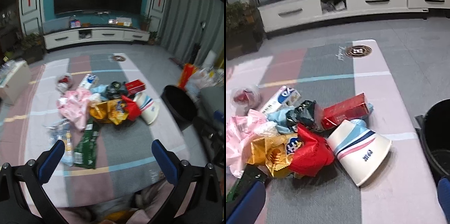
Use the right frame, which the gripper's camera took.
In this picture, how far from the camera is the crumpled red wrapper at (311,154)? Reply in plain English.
The range from the camera to the crumpled red wrapper at (311,154) is 0.276 m.
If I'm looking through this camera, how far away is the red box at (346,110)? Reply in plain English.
The distance between the camera and the red box at (346,110) comes out to 0.358 m.
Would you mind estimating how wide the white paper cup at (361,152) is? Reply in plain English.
The real-world width of the white paper cup at (361,152) is close to 0.086 m.
